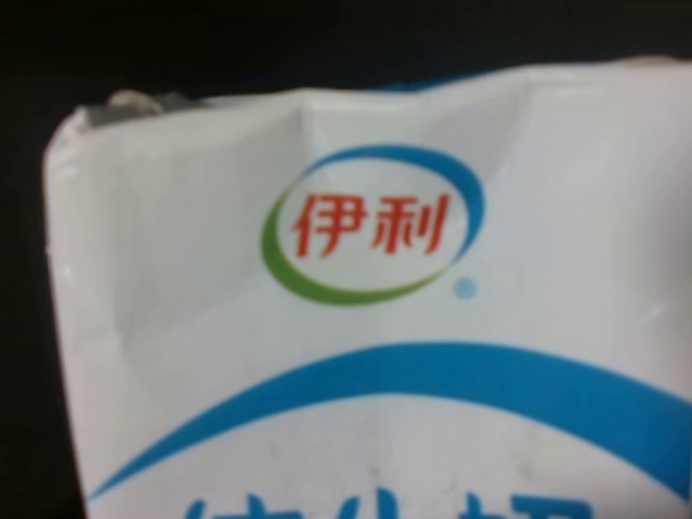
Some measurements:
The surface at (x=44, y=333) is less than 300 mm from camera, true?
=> yes
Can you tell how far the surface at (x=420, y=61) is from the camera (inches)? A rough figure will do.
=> 6 in.
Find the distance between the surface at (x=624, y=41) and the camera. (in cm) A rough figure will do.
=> Maybe 15 cm.
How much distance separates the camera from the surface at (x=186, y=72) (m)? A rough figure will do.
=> I'd say 0.15 m.
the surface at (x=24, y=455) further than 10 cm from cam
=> yes
